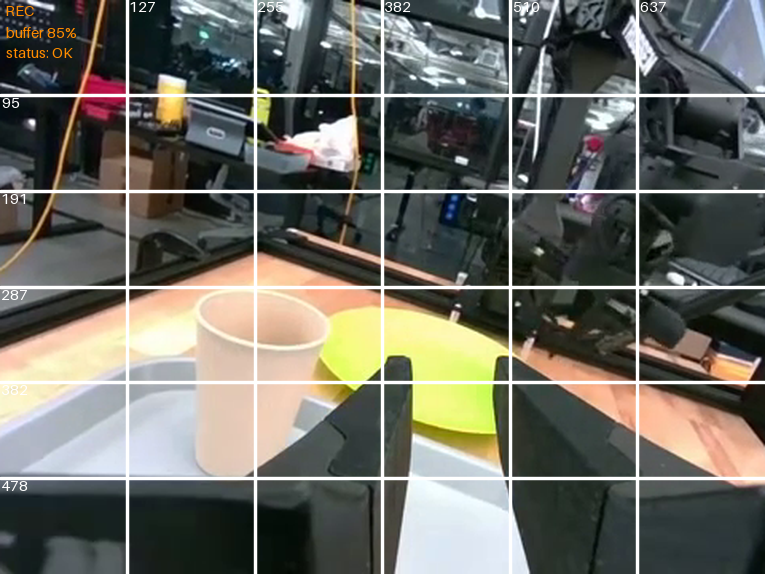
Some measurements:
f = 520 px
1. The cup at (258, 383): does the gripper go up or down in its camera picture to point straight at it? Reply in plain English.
Down in the wrist-cam view.
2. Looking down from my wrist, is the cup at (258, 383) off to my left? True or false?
true
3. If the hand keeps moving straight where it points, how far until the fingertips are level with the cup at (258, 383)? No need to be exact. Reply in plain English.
Roughly 6 in.
